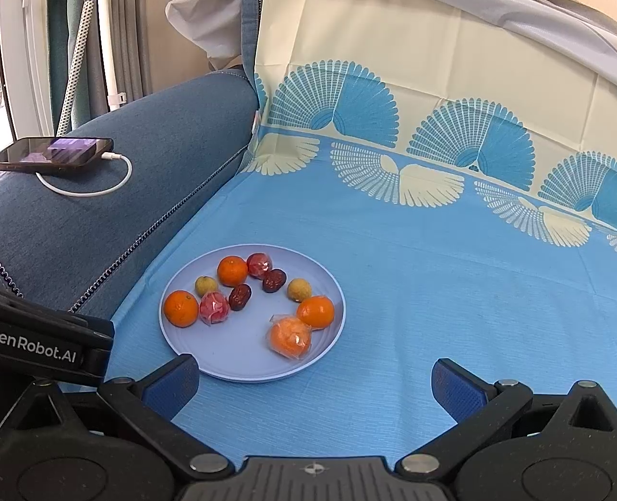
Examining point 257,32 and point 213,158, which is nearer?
point 213,158

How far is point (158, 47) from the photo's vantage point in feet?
3.061

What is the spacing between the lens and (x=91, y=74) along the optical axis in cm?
76.0

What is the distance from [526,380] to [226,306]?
348 millimetres

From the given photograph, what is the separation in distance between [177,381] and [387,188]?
59.4cm

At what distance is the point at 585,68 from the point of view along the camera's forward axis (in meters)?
0.512

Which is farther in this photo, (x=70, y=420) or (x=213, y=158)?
(x=213, y=158)

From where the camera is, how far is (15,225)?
0.264 meters

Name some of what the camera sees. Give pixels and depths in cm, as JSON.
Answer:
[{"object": "blue patterned sofa cover", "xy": [487, 299], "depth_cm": 43.9}]

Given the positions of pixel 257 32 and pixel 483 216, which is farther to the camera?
pixel 257 32

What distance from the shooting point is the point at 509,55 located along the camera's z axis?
561 millimetres

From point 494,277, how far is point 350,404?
30.4 centimetres

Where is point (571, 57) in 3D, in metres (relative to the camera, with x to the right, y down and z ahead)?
(0.530, -0.409, 0.509)

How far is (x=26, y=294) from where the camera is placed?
0.256 meters

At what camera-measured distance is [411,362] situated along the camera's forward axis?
35.6 centimetres

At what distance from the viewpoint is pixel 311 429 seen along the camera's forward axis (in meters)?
0.291

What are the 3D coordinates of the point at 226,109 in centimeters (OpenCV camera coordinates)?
(-15.1, -26.1, 61.5)

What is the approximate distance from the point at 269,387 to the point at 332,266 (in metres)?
0.201
